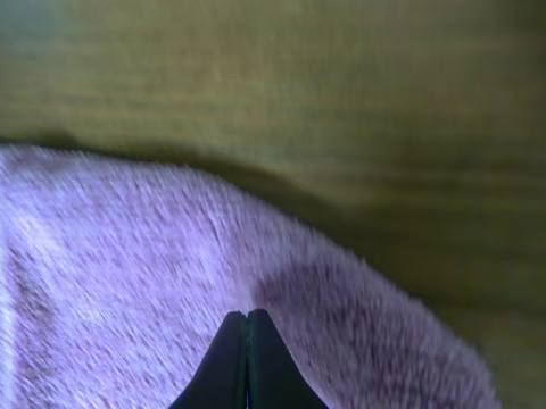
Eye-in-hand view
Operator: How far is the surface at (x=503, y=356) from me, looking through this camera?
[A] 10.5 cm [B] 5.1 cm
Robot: A
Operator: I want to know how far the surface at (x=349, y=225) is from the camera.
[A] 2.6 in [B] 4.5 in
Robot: B
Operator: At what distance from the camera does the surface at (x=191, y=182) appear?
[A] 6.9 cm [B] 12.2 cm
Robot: B
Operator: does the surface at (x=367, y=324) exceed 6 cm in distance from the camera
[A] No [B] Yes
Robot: B
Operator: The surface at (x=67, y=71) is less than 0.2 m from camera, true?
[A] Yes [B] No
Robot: A
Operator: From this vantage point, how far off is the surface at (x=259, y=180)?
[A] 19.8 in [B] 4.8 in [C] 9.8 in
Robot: B
